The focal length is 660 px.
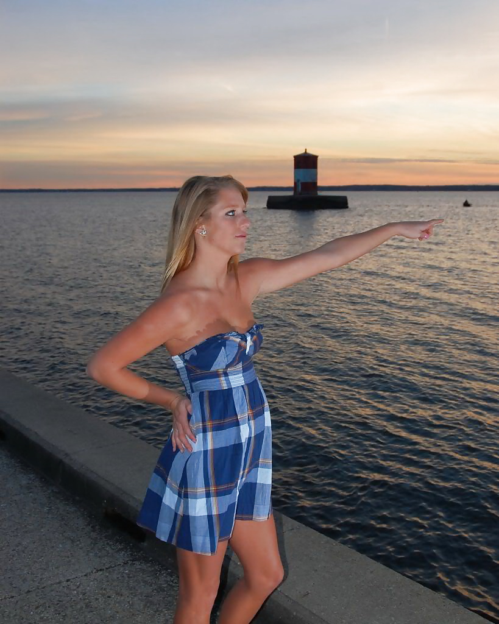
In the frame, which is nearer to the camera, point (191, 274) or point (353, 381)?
point (191, 274)

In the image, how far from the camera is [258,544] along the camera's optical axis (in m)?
2.49

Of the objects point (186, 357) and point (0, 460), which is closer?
point (186, 357)

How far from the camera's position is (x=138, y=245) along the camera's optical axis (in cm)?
4969

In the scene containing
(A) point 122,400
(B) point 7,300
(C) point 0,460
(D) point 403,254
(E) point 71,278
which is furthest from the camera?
(D) point 403,254

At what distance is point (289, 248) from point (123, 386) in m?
47.9

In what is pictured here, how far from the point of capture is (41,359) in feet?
47.4

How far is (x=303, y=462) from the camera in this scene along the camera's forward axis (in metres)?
9.10

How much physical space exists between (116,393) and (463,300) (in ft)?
51.0

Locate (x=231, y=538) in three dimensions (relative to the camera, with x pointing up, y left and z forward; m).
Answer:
(-0.86, 0.07, 2.50)

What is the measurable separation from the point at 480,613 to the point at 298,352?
9.13 meters

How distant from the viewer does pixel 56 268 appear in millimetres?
33625

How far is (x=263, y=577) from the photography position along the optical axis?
2510 mm

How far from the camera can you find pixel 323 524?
7617 mm

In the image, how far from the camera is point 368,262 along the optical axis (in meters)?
37.3

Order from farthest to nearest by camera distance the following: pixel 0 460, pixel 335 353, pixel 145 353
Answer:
pixel 335 353
pixel 0 460
pixel 145 353

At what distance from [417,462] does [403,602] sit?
630 cm

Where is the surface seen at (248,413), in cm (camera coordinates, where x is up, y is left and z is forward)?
(-38, 0, 246)

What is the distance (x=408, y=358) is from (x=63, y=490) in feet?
36.5

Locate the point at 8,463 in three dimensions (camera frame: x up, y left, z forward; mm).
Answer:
(-1112, 1768, 4867)

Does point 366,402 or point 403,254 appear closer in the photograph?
point 366,402

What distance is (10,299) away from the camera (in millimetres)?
23219

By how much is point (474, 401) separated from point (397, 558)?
5.11 metres
